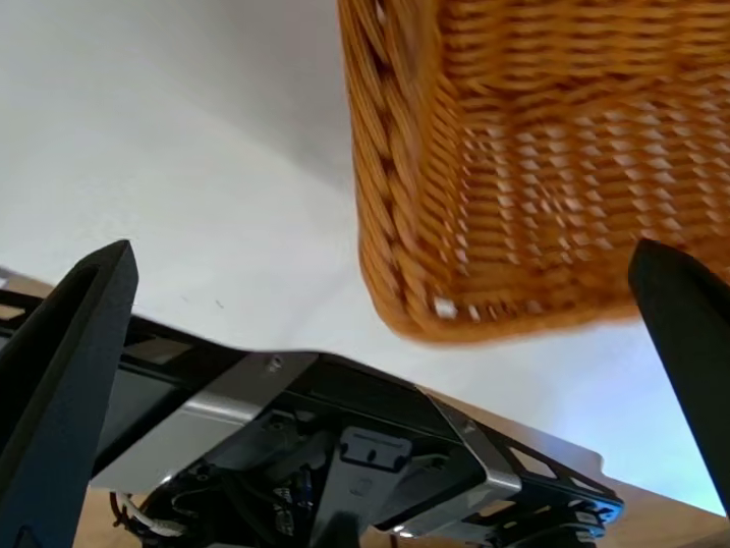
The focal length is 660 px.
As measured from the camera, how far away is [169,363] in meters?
0.371

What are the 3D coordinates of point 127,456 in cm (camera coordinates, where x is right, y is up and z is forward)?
(-16.2, -12.5, 44.0)

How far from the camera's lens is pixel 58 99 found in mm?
218

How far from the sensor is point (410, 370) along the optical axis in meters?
0.394

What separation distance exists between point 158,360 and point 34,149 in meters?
0.167

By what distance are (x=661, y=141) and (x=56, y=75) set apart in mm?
216

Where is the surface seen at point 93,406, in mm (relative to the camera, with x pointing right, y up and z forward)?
(-41, -20, 96)

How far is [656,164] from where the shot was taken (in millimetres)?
247

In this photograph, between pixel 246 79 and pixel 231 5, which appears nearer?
pixel 231 5

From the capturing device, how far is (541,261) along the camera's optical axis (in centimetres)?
22.9

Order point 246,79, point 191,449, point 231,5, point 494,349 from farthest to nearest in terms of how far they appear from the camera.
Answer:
point 191,449 > point 494,349 > point 246,79 > point 231,5

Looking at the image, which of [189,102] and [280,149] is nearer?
[189,102]

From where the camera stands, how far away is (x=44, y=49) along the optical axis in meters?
0.205

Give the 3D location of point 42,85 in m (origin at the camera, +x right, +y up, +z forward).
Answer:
(-0.107, 0.062, 0.213)

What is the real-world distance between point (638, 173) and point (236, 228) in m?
0.160

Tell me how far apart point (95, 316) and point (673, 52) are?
239 millimetres

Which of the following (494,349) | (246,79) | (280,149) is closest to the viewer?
(246,79)

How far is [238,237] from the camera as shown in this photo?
0.284 m

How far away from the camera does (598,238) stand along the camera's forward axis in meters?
0.234

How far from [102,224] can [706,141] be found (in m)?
0.237

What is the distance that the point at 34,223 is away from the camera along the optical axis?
0.836 ft

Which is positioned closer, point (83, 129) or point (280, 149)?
point (83, 129)

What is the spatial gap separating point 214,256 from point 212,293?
0.026 metres
